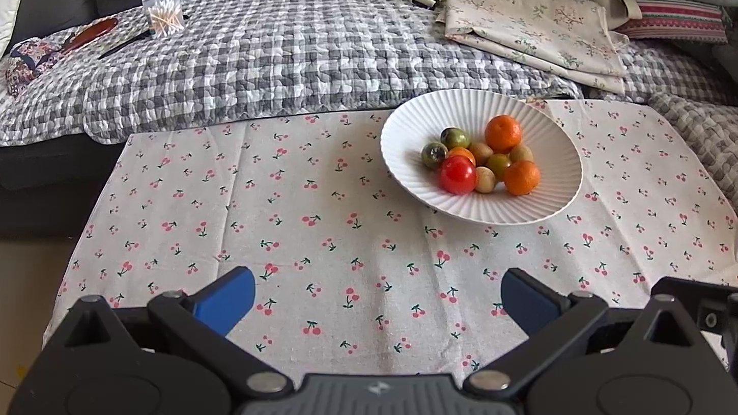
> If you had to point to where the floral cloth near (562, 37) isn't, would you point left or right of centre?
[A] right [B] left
[B] left
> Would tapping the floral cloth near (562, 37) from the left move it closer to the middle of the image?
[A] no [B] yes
[A] no
